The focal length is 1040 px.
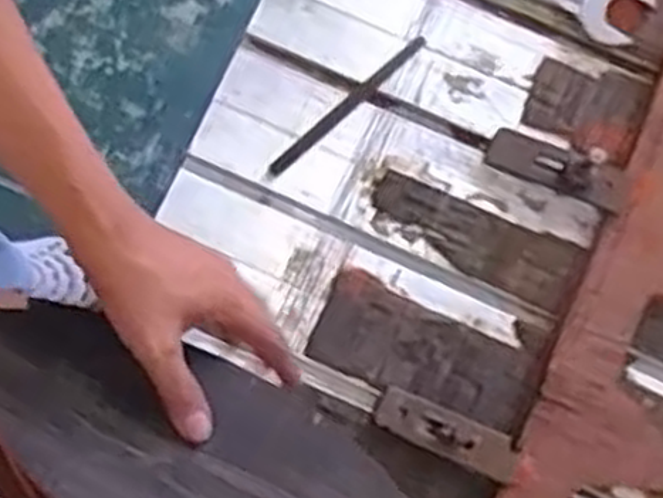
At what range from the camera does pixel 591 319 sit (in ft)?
2.397

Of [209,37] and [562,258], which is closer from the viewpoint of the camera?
[562,258]

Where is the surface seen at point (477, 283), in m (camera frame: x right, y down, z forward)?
(0.100, 0.024, 0.739)

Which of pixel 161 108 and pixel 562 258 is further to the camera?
pixel 161 108

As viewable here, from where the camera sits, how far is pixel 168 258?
1.775 ft

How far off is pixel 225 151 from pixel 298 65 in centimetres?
8.5

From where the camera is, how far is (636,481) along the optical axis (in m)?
0.721

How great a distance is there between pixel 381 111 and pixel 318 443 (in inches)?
10.99

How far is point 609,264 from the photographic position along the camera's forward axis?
740mm

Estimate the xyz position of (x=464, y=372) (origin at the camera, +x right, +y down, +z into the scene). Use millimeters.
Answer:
(90, 85, 724)

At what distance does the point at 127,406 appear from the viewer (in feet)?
1.814

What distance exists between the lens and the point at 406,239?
0.737 meters

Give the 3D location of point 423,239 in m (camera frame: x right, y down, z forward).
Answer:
(0.063, -0.007, 0.739)

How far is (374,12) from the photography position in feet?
2.524

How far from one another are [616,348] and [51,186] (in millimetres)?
407

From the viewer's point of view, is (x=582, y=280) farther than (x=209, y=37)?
No

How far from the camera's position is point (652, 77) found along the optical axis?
0.782 meters

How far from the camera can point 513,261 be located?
0.746 meters

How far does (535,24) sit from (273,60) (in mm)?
192

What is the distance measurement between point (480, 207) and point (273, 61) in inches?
7.11

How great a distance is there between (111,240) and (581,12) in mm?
427
